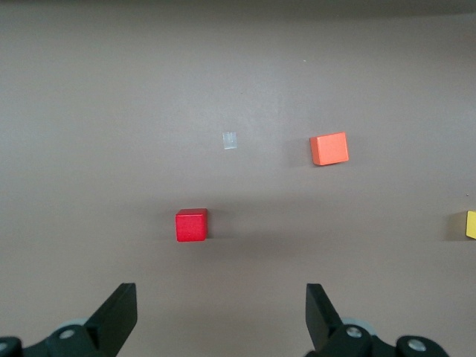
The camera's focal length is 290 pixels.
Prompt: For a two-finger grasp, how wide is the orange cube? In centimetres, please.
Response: 5.8

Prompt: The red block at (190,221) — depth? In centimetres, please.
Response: 47.2

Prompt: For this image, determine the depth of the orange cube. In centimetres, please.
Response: 48.8

